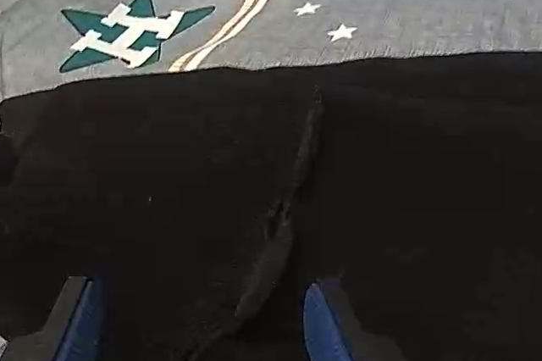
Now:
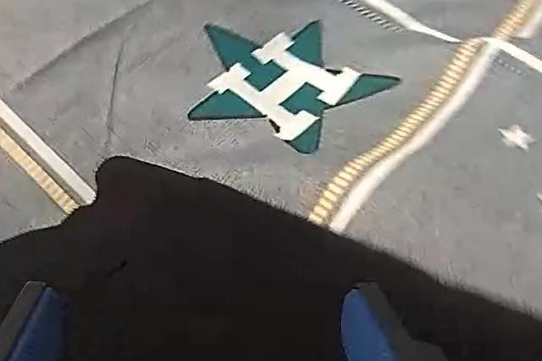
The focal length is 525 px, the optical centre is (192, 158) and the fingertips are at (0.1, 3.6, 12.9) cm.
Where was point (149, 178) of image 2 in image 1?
[36, 102]
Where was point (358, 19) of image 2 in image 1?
out of view
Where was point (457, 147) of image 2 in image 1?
[261, 27]
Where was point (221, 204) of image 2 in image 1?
[90, 94]
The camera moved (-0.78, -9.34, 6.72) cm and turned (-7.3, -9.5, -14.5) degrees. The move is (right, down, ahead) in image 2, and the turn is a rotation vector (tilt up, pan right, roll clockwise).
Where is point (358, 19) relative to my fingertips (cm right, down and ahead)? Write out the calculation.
Match in image 1: out of view, so can't triangulate
Depth by eye: about 30.1 cm
Right of the camera: about 10.1 cm
Down from the camera: about -8.5 cm
Offset = (right, down, depth) - fingertips = (10.1, -8.5, 30.1) - (0.1, 3.6, 12.9) = (10.0, -12.1, 17.2) cm
Between the fingers? no
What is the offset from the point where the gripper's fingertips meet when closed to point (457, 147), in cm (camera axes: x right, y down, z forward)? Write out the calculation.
Match in image 1: (261, 27)
Lens distortion: significant, but it mostly cancels in the depth
Corrected for the turn = (261, 27) rotated by (7.3, 9.5, 14.5) degrees = (399, -18)
Shift in y = -18 - 147 = -165 px
Pixels from centre = -18 - 158 = -176 px
Depth = (focal length * move down - pixels from centre * move ahead) / shift = (525 * (-9.34) - (-176) * 6.72) / (-165) = (-4903.5 - (-1182.72)) / (-165) = -3720.78 / (-165) = 22.6 cm
Right of the camera: about 12.6 cm
Down from the camera: about -0.5 cm
Offset = (right, down, depth) - fingertips = (12.6, -0.5, 22.6) - (0.1, 3.6, 12.9) = (12.5, -4.1, 9.7) cm
Between the fingers? no
